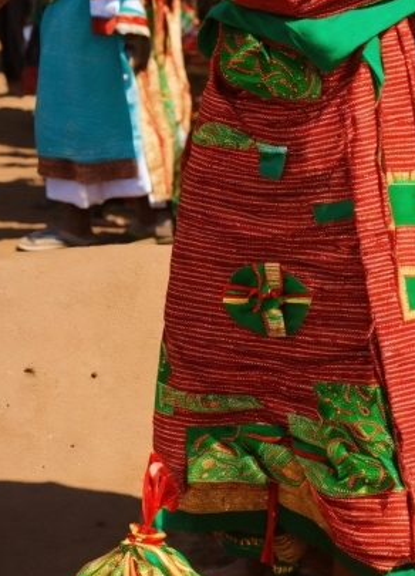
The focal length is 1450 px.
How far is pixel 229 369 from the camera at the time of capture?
342 cm

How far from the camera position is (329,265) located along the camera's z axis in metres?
3.24

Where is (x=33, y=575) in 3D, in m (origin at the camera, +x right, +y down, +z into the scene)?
(-0.45, 0.74, 3.87)

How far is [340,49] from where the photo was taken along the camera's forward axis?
10.2 ft

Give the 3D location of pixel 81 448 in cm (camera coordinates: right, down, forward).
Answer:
(-40, 51, 466)

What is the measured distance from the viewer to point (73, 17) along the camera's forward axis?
658 cm

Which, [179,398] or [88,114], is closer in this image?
[179,398]

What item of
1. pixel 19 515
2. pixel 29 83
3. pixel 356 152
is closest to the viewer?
pixel 356 152

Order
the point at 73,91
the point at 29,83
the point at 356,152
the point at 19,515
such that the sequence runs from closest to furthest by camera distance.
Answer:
1. the point at 356,152
2. the point at 19,515
3. the point at 73,91
4. the point at 29,83

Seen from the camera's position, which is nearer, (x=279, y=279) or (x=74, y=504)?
(x=279, y=279)

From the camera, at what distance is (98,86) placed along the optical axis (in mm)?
6637

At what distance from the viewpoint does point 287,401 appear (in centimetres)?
335

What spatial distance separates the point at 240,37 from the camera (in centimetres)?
330

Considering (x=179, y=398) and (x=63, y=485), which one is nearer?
(x=179, y=398)

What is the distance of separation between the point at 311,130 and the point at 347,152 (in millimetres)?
108

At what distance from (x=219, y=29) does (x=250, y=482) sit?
3.55 ft

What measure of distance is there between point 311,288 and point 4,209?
5112 millimetres

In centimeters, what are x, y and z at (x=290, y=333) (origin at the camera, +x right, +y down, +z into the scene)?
(19, 10, 331)

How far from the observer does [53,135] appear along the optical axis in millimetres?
6764

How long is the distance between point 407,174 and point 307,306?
1.23 ft

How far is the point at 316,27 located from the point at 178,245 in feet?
2.17

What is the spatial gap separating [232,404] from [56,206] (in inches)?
192

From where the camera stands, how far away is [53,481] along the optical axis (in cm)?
446
